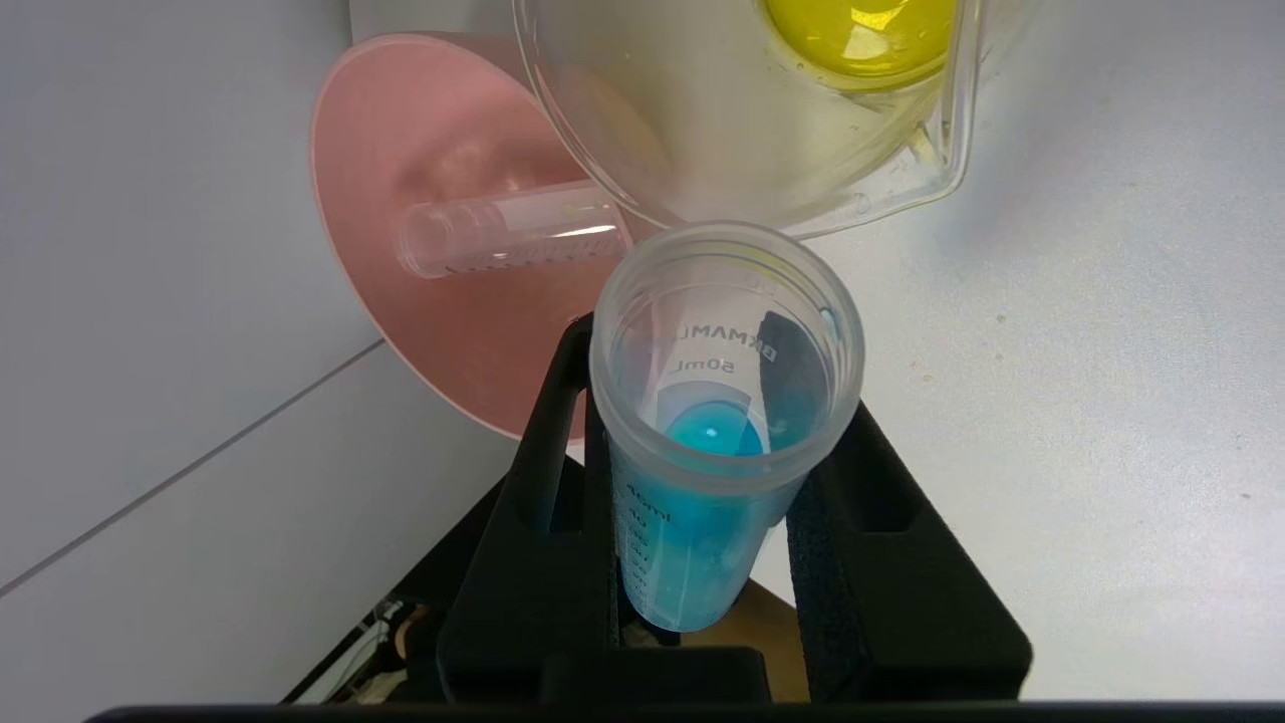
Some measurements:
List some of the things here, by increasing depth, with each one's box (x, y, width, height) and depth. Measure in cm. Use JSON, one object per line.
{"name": "clear plastic beaker", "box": [514, 0, 522, 238], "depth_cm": 23.3}
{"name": "pink plastic cup", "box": [311, 34, 307, 404], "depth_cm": 24.2}

